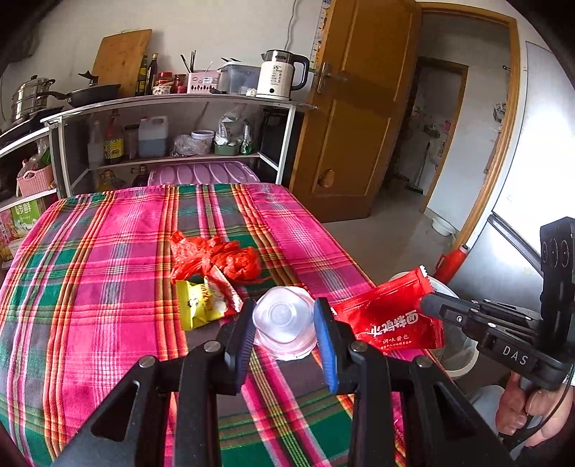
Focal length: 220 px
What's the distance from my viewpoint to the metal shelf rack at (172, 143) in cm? 96.8 cm, roughly.
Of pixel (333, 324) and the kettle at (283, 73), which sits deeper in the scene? The kettle at (283, 73) sits farther back.
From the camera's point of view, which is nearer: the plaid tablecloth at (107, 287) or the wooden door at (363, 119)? The plaid tablecloth is nearer.
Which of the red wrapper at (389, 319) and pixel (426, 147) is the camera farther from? Pixel (426, 147).
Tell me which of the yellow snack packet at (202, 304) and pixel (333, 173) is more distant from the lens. My answer is pixel (333, 173).
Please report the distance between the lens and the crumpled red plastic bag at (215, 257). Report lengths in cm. Approximately 21.9 cm.
